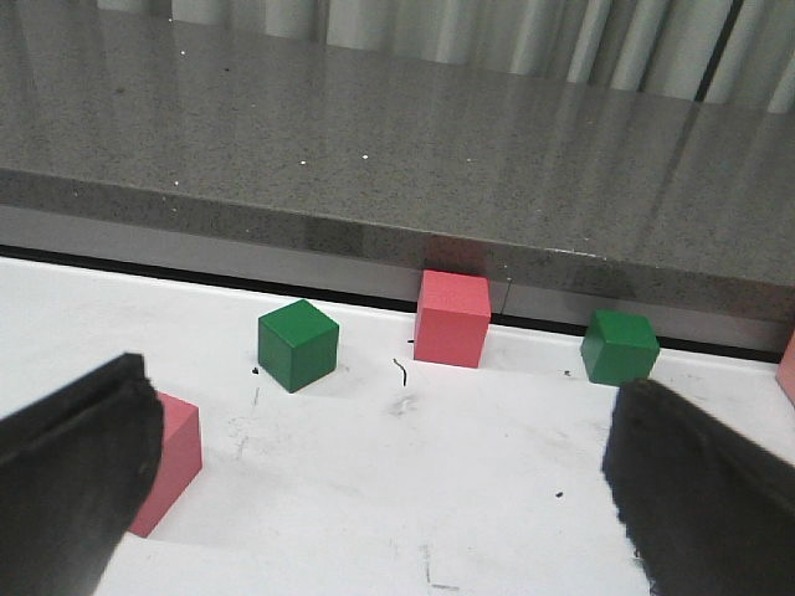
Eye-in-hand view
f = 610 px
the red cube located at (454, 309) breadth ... 6 cm
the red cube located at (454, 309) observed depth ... 51 cm
